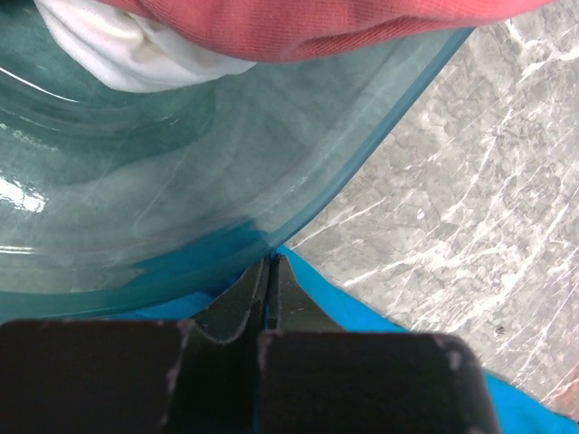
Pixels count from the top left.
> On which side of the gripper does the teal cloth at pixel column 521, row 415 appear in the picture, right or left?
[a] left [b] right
b
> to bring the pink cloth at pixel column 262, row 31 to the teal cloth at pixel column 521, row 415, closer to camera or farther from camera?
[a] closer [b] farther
b
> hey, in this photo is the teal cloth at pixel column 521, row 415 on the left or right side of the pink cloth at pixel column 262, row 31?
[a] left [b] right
b
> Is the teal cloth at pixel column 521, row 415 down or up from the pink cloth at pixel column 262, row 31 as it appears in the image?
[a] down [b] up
a
